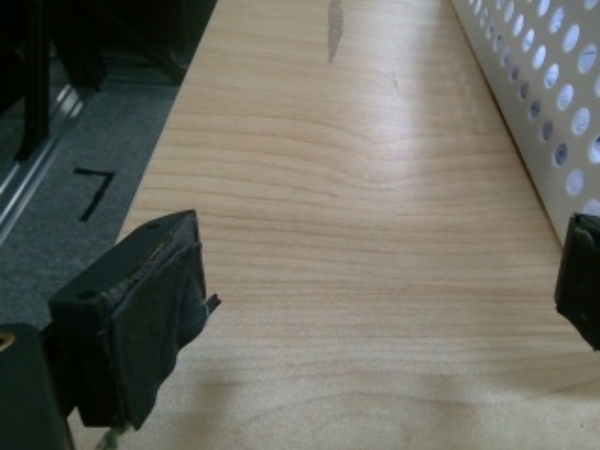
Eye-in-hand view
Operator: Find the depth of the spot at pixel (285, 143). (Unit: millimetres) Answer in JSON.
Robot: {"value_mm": 176}
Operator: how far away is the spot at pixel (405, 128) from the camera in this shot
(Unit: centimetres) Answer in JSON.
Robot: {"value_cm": 18.7}
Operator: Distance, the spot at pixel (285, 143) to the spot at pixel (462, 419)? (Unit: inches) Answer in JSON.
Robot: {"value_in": 4.8}
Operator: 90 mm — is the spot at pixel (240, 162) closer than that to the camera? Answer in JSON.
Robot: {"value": false}
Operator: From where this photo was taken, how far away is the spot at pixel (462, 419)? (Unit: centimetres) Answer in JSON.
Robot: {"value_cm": 10.7}
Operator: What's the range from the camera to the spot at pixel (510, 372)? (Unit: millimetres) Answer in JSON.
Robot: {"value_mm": 115}
